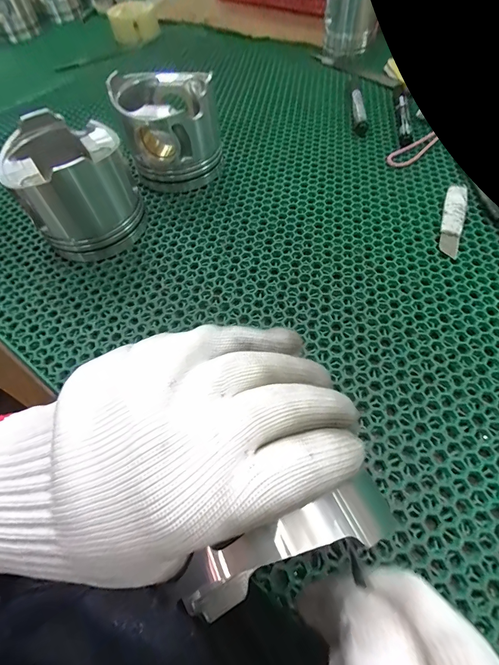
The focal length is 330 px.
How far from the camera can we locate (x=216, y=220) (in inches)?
14.78

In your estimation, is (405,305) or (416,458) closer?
(416,458)

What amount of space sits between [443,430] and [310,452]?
180 mm

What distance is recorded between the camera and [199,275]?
33.5 cm

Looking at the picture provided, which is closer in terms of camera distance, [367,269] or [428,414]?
[428,414]

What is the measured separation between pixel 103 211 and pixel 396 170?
34.2cm

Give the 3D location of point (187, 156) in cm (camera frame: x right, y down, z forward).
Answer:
(-7.1, -20.0, 37.4)

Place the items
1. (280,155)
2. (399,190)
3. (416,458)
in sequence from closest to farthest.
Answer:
(416,458)
(399,190)
(280,155)

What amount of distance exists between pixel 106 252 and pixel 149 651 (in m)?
0.351

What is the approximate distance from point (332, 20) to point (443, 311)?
0.552m

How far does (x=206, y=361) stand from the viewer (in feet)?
0.425

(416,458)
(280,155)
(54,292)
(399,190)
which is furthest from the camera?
(280,155)

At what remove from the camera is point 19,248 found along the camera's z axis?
369 mm

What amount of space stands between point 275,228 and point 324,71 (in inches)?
15.57

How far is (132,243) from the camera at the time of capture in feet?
1.169

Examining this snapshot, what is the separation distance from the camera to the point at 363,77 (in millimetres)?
529

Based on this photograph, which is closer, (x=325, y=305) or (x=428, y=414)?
(x=428, y=414)

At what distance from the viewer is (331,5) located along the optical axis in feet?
1.725

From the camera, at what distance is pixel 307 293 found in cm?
31.4

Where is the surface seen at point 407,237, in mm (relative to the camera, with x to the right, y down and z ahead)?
(165, -99, 343)

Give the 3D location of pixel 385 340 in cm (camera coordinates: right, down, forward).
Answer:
(11.7, 0.6, 28.3)

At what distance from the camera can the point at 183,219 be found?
37.8cm

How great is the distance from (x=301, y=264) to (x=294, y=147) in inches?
8.23
